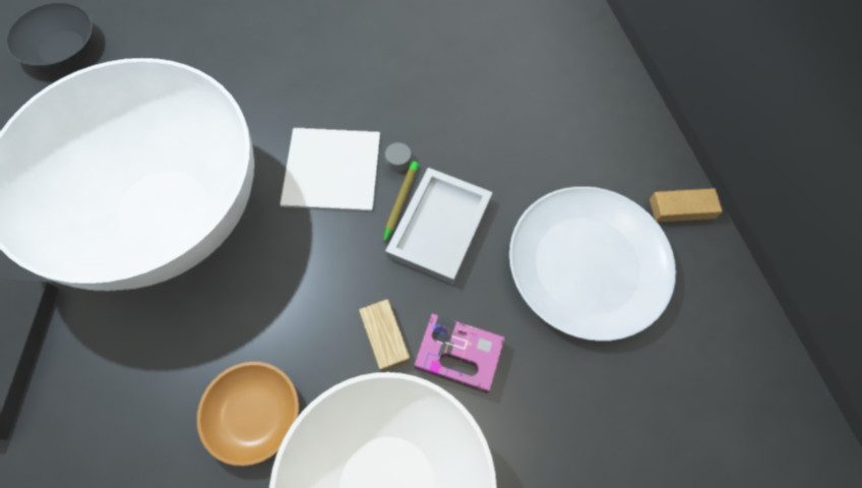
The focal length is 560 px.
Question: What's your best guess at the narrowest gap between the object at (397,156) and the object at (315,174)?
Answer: 1.0 centimetres

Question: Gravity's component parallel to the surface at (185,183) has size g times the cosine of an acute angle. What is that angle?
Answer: 90 deg

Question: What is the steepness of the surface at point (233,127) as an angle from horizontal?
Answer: 64 deg

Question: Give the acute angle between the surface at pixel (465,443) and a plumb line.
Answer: 35 deg

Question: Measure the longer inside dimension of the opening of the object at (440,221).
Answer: 9.7 centimetres

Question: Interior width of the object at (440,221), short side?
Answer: 6.2 centimetres

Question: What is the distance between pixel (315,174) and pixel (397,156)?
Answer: 9.7 centimetres

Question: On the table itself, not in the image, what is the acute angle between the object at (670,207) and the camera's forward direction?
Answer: 84 deg

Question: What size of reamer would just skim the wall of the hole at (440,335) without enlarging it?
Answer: 1.8 centimetres

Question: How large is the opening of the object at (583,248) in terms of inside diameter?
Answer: 17.1 centimetres

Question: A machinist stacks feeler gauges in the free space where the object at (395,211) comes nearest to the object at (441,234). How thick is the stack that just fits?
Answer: 0.6 centimetres

